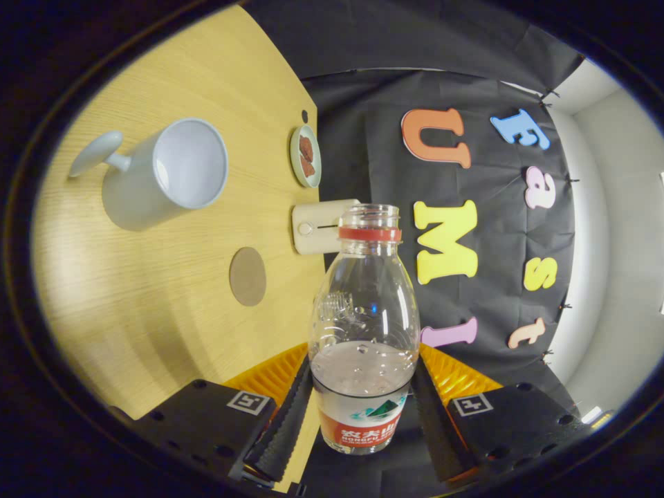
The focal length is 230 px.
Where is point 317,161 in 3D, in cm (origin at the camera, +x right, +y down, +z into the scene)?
(-5.3, -31.9, 67.5)

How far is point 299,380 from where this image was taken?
0.09m

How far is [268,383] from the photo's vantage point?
0.283 feet

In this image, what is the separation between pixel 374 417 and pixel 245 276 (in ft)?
0.98

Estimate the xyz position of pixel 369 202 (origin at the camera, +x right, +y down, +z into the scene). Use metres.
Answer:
(0.137, -0.202, 0.824)

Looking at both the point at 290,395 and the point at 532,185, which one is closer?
the point at 290,395

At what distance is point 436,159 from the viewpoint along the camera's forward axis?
77.9cm

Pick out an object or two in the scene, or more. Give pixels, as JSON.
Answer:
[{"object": "table", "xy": [143, 311]}]

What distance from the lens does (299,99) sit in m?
0.60

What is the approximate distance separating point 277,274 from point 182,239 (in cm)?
23.4

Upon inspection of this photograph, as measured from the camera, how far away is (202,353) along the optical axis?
213 millimetres

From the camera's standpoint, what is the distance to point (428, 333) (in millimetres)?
872

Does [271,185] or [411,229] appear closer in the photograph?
[271,185]

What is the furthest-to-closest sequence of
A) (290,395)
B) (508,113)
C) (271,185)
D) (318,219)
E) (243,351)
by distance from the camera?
(508,113), (318,219), (271,185), (243,351), (290,395)

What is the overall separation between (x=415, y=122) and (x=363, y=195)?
0.44 meters

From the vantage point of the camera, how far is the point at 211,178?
0.16 m

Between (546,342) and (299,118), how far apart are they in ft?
6.17

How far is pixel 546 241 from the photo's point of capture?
771 mm
